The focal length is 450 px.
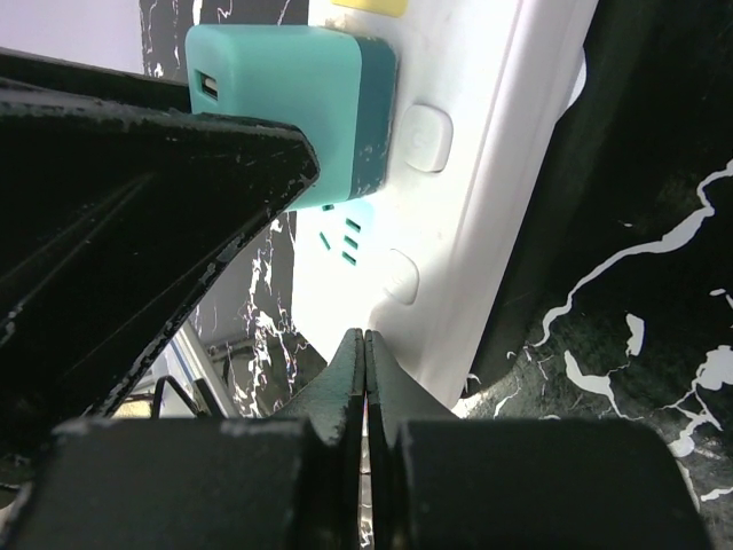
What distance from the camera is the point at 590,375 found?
127 mm

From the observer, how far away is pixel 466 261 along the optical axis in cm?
11.6

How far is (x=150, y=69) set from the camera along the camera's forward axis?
1.180ft

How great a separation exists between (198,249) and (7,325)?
3.4 centimetres

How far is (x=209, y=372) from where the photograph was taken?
47.0 cm

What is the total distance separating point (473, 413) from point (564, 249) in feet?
0.25

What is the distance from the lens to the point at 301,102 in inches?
3.71

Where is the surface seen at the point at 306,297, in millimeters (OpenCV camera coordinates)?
(-26, 7, 182)

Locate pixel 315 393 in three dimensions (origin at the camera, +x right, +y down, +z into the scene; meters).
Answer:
(-0.011, 0.023, 0.092)

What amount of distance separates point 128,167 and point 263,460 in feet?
0.21

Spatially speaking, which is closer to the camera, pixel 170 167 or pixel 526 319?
pixel 170 167

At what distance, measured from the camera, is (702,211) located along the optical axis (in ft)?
0.32

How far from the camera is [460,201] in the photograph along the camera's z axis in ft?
0.35

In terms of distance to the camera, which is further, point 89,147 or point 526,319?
point 526,319

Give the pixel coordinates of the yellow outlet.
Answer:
(369, 6)

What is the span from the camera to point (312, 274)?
6.81 inches

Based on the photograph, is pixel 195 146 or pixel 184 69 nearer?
pixel 195 146
